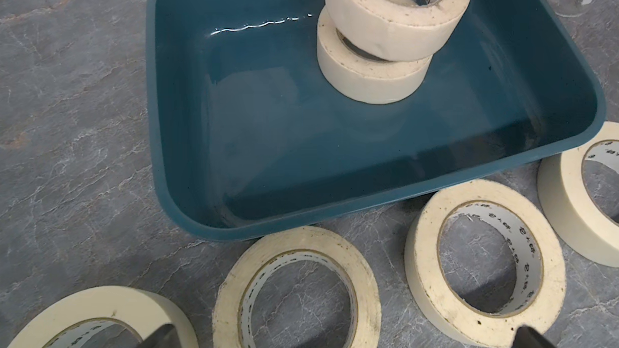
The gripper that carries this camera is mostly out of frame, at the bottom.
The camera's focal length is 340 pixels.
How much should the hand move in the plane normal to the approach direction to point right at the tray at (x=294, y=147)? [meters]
0.04 m left / 0.05 m down.

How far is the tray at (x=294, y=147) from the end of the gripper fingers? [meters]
Roughly 0.23 m.

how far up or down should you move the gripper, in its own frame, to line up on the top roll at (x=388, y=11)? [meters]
0.06 m up.

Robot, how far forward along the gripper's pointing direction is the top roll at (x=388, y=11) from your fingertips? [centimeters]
Roughly 22 cm.

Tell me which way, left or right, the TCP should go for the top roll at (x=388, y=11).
Right.

